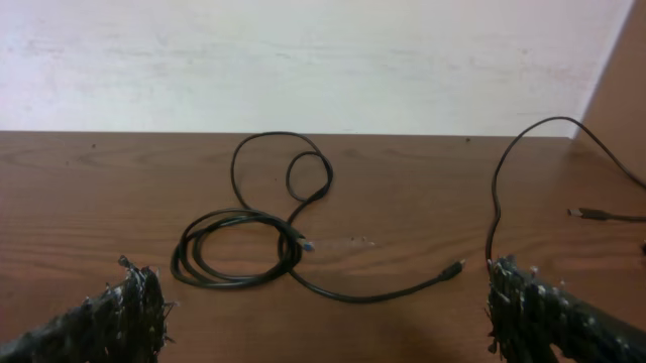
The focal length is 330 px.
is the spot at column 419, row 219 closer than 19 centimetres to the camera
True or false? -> false
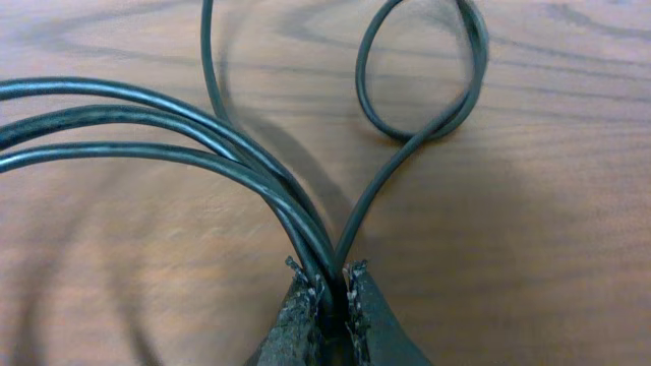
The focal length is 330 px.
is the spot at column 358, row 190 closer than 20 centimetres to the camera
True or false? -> true
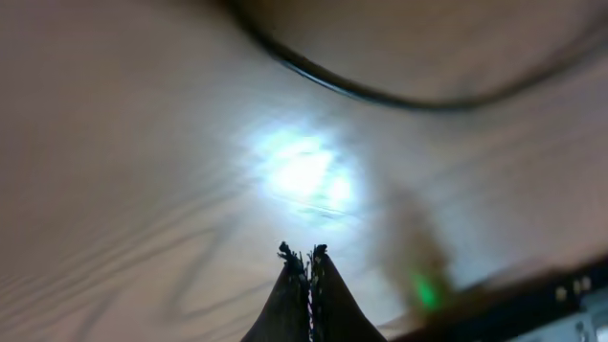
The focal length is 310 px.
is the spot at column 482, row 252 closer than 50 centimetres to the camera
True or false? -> true
